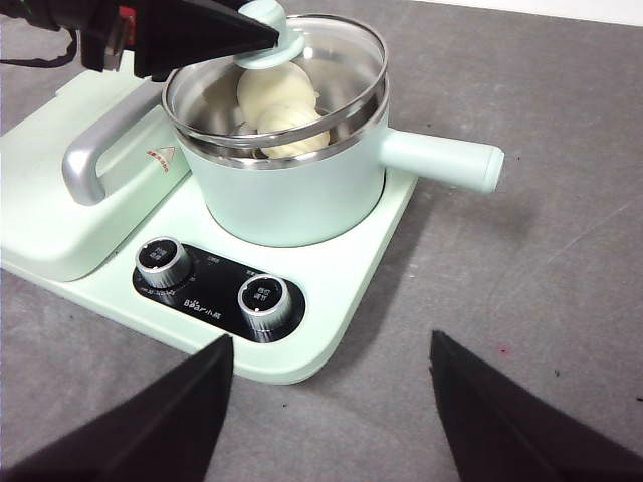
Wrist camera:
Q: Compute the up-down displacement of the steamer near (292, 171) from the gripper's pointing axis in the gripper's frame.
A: up by 0.4 inches
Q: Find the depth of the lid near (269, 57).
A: around 11.5 inches
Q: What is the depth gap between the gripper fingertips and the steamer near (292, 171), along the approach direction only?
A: around 6.8 inches
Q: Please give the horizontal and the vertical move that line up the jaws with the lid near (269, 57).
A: left by 1.5 inches and up by 3.0 inches
